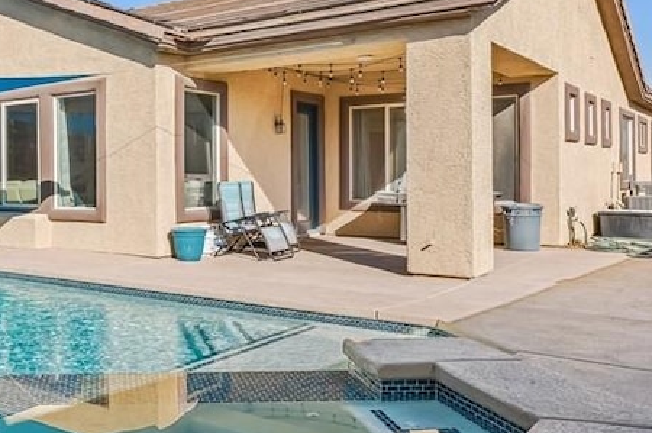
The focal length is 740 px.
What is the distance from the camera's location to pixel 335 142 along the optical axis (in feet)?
50.7

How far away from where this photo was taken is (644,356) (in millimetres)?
6383

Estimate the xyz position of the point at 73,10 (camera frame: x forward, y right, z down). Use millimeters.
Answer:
(12177, -4391, -3612)

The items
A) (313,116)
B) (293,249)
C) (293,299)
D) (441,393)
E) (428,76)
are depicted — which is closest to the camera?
(441,393)

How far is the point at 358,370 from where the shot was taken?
6.13 meters

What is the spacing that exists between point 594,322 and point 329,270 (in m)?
3.83

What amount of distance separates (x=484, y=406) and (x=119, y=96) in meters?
8.65

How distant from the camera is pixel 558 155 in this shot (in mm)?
14033

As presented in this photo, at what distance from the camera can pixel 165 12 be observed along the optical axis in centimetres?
1549

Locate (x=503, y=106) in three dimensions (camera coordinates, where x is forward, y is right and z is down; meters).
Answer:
(14.28, 3.11, -2.03)

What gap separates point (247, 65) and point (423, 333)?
232 inches

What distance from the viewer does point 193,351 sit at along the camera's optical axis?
6.92m

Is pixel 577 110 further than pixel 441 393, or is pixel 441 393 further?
pixel 577 110

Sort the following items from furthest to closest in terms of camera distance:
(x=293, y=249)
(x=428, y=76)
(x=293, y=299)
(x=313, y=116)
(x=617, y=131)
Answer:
(x=617, y=131) > (x=313, y=116) > (x=293, y=249) > (x=428, y=76) > (x=293, y=299)

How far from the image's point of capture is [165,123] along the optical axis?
11.5 m

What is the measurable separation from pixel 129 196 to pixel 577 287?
21.7 ft

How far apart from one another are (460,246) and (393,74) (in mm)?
5755

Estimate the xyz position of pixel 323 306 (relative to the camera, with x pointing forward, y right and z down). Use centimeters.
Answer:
(789, -6, 93)

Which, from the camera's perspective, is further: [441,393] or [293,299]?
[293,299]

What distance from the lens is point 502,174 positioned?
14.5 meters

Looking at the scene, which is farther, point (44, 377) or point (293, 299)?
point (293, 299)

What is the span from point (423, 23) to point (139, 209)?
17.1 feet

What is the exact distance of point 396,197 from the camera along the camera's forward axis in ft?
49.0
